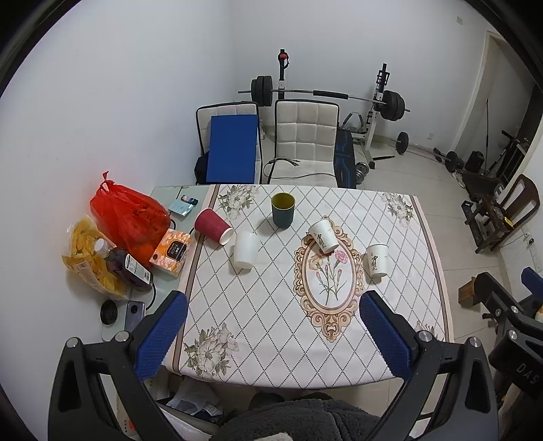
What depth does the camera see pixel (125, 87) at (feet)? Digits only.
Answer:
1.6
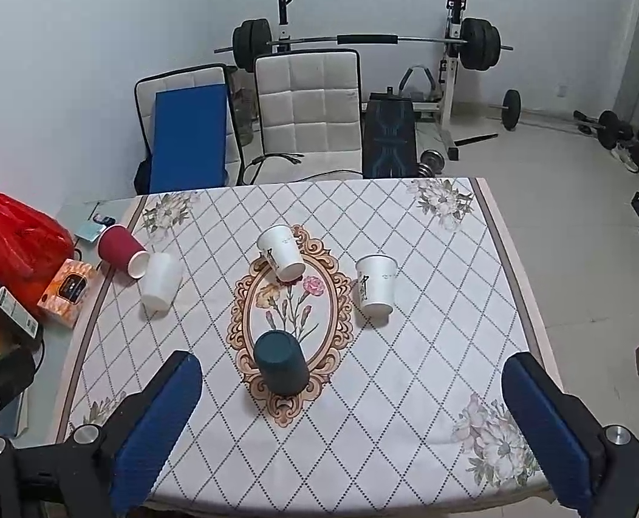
What depth does the camera see pixel (234, 39) at (feet)? Digits only.
Answer:
5.9
